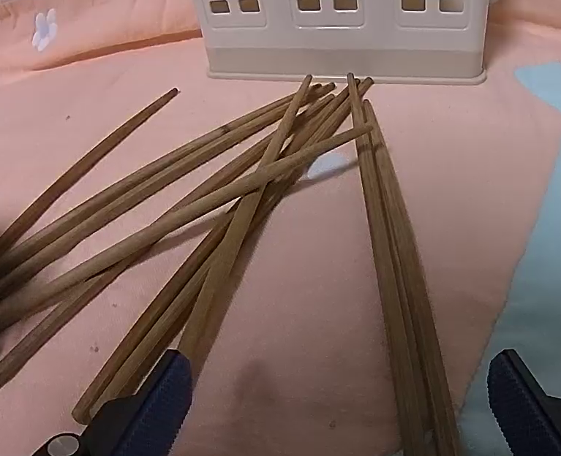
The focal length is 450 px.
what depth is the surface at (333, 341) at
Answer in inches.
6.0 in or so.

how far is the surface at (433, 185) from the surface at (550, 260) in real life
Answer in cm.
Estimated: 6.4 cm.

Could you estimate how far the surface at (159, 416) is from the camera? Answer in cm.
It's 9.5 cm away.

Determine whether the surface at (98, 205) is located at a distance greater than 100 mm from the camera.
Yes.

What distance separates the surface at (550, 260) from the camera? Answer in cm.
Depth: 15.7 cm.

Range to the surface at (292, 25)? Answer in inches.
The camera is 10.2 in from the surface at (292, 25).

